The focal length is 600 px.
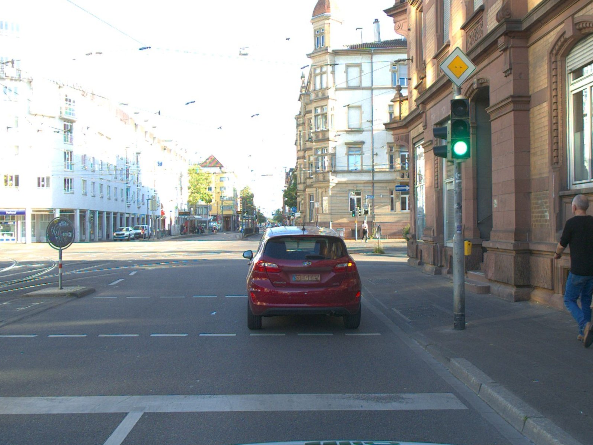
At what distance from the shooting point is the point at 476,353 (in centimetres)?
682

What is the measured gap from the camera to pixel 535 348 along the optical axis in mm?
6881

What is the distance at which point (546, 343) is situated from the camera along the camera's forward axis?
7062 millimetres

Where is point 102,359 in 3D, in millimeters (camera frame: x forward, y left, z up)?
(6980, 2225, -1497)

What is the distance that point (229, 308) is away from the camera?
11032 mm

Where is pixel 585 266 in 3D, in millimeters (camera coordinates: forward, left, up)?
(6850, -3375, -488)

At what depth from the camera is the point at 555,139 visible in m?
9.85

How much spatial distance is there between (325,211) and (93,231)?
3000 centimetres

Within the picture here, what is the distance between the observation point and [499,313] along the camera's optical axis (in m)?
9.49

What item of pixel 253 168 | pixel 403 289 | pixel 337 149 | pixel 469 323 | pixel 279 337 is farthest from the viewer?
pixel 337 149

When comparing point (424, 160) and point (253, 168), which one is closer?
point (424, 160)

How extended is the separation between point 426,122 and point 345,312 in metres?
9.96

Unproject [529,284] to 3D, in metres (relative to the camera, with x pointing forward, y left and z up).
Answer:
(10.54, -4.17, -1.07)

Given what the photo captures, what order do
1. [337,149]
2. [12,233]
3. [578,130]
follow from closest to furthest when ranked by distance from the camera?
[578,130], [337,149], [12,233]

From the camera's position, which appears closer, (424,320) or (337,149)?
(424,320)

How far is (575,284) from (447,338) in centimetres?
179

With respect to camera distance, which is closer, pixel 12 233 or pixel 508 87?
pixel 508 87

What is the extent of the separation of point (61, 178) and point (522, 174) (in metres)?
60.4

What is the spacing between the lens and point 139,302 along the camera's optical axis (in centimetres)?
1183

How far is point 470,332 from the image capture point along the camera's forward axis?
326 inches

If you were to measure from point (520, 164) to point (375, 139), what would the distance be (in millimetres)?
48445

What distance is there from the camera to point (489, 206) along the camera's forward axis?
1346 cm

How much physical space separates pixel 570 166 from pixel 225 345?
20.5ft
